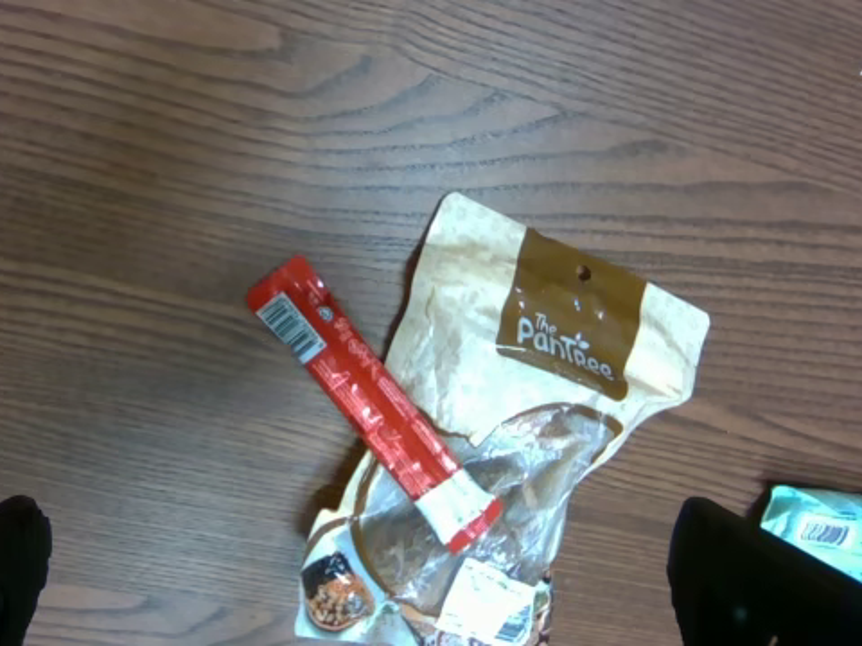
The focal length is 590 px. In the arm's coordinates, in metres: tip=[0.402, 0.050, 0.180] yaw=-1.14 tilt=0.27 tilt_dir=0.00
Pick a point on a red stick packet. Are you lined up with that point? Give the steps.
Red stick packet: pixel (290, 298)
Going straight down, the gripper lands at: (304, 316)
Gap right in the image ≈ -0.007 m
Gap up in the image ≈ 0.009 m
Image right, in the arm's axes = (cos(yaw), sin(yaw)) = (cos(-1.14), sin(-1.14)) = (0.418, -0.909)
Image up, in the arm's axes = (-sin(yaw), cos(yaw)) = (0.909, 0.418)
Move = gap right · image right + gap up · image up = -0.007 · (0.418, -0.909) + 0.009 · (0.909, 0.418) = (0.005, 0.010) m
Goal = tip + move = (0.402, 0.050) + (0.005, 0.010) = (0.407, 0.060) m
Distance to move = √(0.005² + 0.010²) = 0.011 m
Lined up (within 0.02 m)? 0.011 < 0.02, so yes
